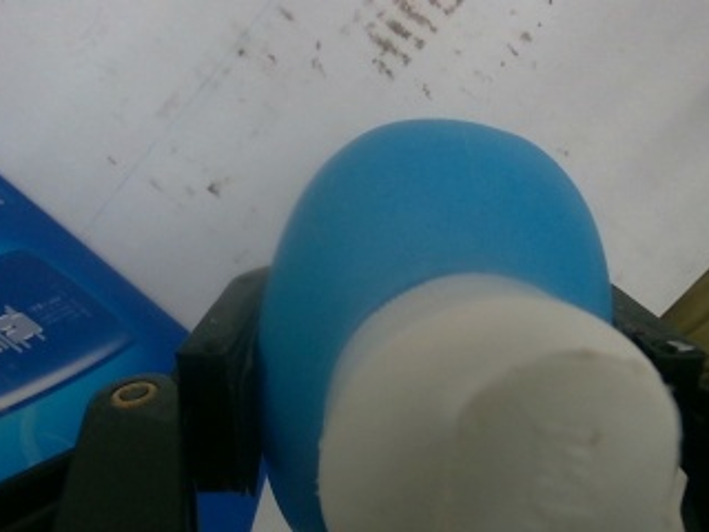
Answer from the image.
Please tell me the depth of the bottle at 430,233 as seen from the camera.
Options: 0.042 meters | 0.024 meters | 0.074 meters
0.074 meters
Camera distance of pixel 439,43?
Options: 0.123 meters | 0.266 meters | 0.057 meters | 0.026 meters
0.266 meters
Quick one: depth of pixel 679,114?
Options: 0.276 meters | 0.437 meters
0.276 meters
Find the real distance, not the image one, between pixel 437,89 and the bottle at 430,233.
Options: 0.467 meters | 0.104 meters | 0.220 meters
0.220 meters
